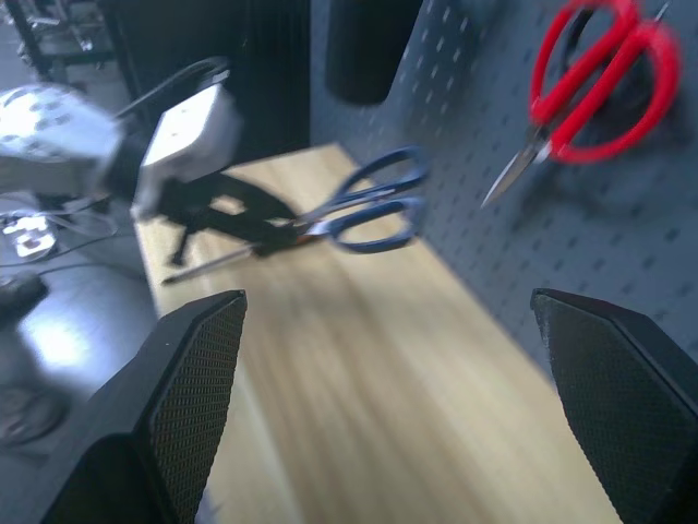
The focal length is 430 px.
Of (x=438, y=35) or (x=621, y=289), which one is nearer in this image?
(x=621, y=289)

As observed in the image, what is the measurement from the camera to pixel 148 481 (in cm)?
6.0

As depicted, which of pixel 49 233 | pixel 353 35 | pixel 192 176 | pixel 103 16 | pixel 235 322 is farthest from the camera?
pixel 49 233

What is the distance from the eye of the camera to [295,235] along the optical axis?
1.219 feet

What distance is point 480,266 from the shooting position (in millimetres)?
451

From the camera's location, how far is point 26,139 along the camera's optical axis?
26.3cm

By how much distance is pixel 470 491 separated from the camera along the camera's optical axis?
32.2cm

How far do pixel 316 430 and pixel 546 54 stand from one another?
315mm

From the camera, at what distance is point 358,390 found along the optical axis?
1.233 feet

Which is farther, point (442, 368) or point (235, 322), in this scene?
point (442, 368)

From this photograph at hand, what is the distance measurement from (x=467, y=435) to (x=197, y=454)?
1.066ft

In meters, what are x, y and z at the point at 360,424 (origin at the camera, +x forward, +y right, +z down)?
(0.355, 0.015, 0.135)

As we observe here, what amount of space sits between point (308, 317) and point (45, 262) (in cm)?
122.9

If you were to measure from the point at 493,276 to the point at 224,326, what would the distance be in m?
0.390

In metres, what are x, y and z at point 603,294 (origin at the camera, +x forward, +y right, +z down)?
(0.316, 0.194, 0.024)

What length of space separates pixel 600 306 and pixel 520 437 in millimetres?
316

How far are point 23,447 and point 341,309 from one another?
0.920 metres

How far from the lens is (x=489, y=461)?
33.8cm

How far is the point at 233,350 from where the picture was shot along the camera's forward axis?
9.7cm

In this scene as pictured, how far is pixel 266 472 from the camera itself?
1.077 feet

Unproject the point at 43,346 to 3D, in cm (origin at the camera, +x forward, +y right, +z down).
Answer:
(109.6, -77.5, 22.0)

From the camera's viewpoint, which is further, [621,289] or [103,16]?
[103,16]

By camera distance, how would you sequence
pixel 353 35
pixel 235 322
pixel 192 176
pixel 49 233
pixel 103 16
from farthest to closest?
pixel 49 233, pixel 103 16, pixel 353 35, pixel 192 176, pixel 235 322
